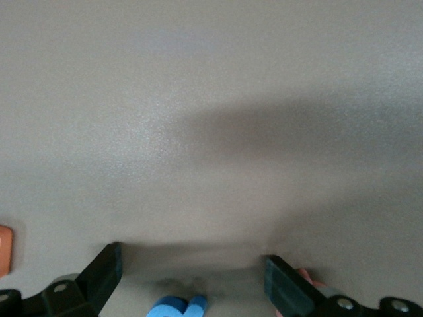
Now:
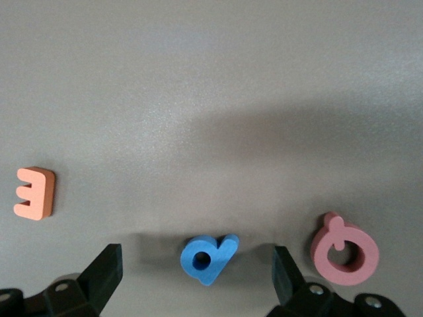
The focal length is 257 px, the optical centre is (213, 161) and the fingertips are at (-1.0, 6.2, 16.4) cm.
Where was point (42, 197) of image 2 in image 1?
out of view
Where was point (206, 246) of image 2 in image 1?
[171, 311]
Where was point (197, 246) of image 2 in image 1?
[161, 311]
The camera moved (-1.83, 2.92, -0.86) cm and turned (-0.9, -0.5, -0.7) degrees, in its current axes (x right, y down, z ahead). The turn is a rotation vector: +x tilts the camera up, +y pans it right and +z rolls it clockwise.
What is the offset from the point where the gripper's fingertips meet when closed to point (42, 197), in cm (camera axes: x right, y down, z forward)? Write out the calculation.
In image 1: out of view, so can't triangulate
Depth ≈ 15.7 cm
Right of the camera ≈ -10.6 cm
Down from the camera ≈ 2.2 cm
From the fingertips = (right, down, depth) − fingertips = (-10.6, 2.2, 15.7) − (-1.0, 6.2, 16.4) = (-9.6, -4.0, -0.7) cm
Between the fingers? no
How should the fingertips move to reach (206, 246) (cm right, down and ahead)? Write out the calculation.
In image 1: (171, 311)
Lens distortion: small
With the camera's turn undone = (171, 311) rotated by (0.9, 0.5, 0.7) degrees = (172, 305)
Shift in y = 305 − 246 = 59 px
Pixels from centre = 305 − 161 = 144 px
Depth = (focal length × move down − pixels from centre × move ahead) / shift = (257 × 2.92 − 144 × (-0.86)) / 59 = (750.44 − (-123.84)) / 59 = 874.28 / 59 = 14.8 cm
Right of the camera = (x − centre x) × depth / focal length = (206 − 213) × 14.8 / 257 = -0.4 cm
Down from the camera = (y − centre y) × depth / focal length = (246 − 161) × 14.8 / 257 = 4.9 cm
From the fingertips = (right, down, depth) − fingertips = (-0.4, 4.9, 14.8) − (-1.0, 6.2, 16.4) = (0.6, -1.3, -1.6) cm
Between the fingers? maybe
